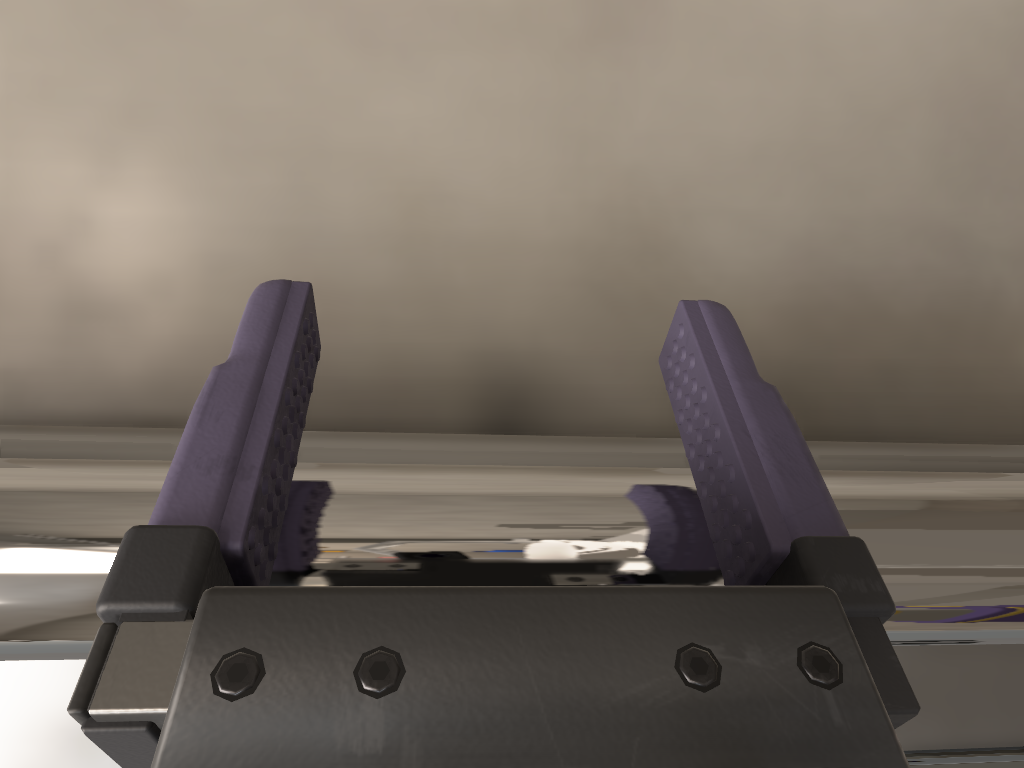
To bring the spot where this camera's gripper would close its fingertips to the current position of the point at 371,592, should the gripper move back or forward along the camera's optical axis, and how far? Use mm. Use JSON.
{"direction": "back", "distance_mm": 62}

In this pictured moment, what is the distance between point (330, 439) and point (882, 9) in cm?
24.0

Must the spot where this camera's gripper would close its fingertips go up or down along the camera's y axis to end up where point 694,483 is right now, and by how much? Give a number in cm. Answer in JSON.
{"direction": "down", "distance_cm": 3.1}

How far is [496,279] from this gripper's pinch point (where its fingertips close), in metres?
0.09

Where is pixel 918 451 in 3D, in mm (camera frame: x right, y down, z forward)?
(113, 19, 182)

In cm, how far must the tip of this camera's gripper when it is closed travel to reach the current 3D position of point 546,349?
9.4

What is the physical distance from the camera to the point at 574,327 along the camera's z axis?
224mm

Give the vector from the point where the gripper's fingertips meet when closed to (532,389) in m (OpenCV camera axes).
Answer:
(0.010, 0.014, 0.092)

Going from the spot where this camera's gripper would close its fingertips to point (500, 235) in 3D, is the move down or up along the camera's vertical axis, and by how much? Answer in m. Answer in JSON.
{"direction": "up", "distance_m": 0.038}

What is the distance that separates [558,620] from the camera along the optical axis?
0.07 meters

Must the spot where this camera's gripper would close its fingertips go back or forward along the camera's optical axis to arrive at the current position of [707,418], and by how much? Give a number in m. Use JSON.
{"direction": "back", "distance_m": 0.018}

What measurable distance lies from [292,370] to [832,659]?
3.32 inches

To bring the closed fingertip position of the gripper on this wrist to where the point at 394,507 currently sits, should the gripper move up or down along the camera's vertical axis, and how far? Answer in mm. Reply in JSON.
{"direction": "down", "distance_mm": 34}

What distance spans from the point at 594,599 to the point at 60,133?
0.23 meters

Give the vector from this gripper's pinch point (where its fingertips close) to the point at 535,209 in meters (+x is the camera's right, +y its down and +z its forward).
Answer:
(0.011, -0.047, 0.092)

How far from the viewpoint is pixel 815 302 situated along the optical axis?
233 millimetres

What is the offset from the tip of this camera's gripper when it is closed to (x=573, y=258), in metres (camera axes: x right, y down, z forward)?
(0.024, -0.031, 0.093)

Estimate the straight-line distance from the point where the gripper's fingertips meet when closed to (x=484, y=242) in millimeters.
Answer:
97

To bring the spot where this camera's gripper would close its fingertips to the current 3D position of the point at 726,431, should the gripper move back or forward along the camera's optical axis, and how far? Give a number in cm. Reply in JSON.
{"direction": "back", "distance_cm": 2.5}

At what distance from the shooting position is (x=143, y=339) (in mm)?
208
